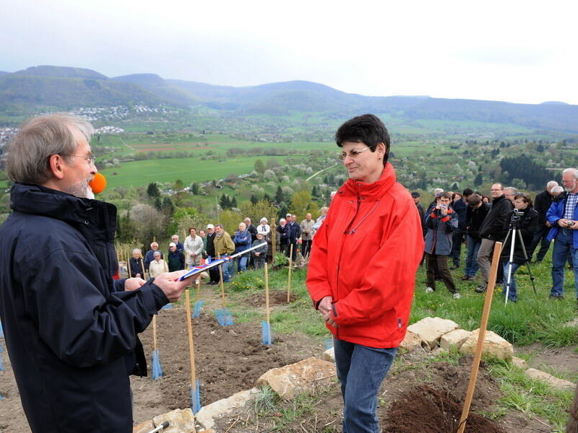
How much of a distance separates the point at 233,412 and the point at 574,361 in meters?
3.69

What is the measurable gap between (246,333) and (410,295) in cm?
445

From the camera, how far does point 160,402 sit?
433 centimetres

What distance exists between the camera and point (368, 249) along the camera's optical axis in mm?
2042

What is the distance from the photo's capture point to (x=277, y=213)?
34703mm

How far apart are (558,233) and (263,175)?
204 ft

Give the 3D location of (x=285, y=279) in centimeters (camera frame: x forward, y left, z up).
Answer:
(949, 10, -157)

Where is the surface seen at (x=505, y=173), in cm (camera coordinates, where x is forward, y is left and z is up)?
(5322, -2970, 590)

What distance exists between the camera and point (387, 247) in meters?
1.93

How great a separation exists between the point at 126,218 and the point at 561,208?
1199 inches

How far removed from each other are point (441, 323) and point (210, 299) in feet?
18.6

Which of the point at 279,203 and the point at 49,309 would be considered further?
the point at 279,203

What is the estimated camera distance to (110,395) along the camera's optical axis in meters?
1.43

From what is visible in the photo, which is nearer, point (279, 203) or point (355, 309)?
point (355, 309)

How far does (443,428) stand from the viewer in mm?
2804

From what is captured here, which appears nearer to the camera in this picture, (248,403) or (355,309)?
(355,309)

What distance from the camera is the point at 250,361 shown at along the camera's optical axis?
16.2ft

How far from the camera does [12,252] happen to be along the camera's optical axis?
51.5 inches

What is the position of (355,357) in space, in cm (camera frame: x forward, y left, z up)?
(204, -35, -75)

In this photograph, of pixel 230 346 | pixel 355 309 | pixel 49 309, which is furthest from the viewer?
pixel 230 346

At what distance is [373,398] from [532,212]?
20.9ft

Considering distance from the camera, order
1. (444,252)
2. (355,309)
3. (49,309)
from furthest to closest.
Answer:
(444,252) > (355,309) > (49,309)

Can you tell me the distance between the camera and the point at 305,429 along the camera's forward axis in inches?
112
